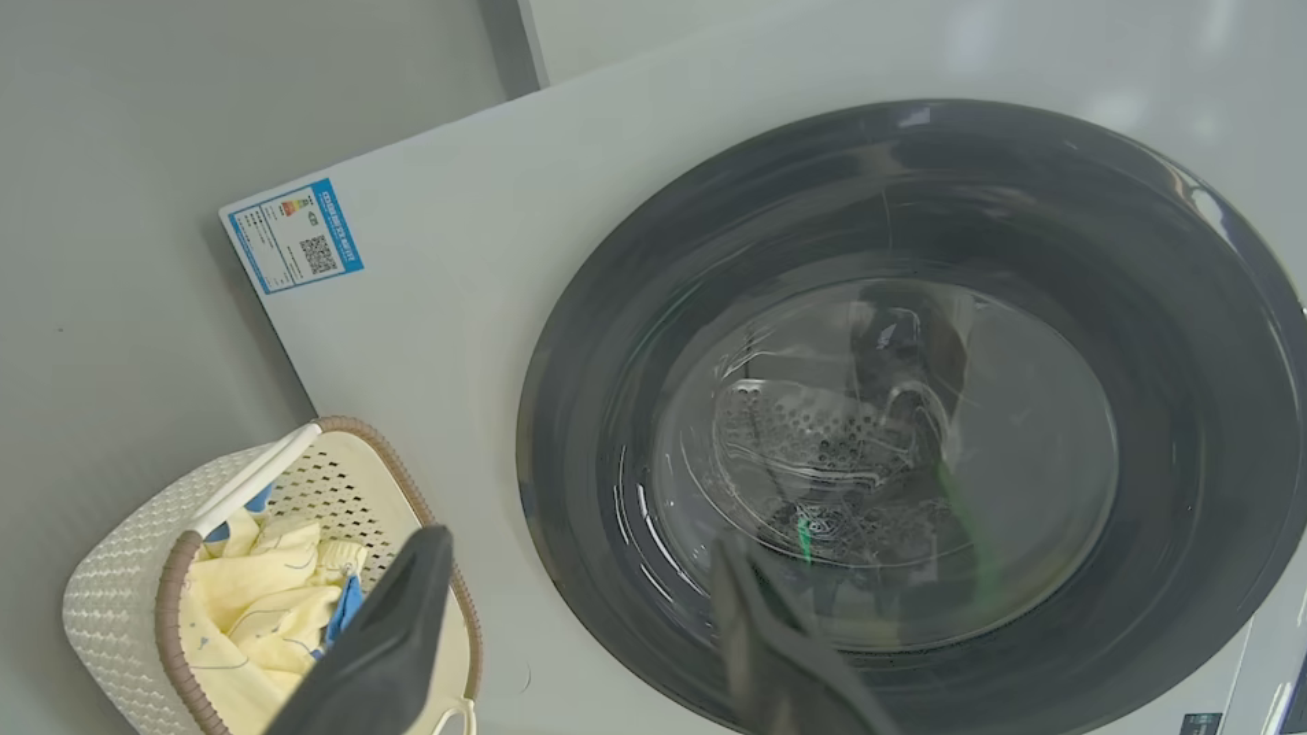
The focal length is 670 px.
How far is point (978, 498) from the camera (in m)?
0.479
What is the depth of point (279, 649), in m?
0.478
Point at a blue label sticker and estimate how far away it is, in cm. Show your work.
Location: (288, 228)
Edge pixels: (278, 195), (309, 282)
Size in pixels = √((309 − 278)² + (282 − 195)²) = 92 px
Real size ≈ 6.4 cm
Distance from the camera = focal length × real size / size in pixels = 670 × 6.4 / 92 = 46.6 cm
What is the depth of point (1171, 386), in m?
0.368
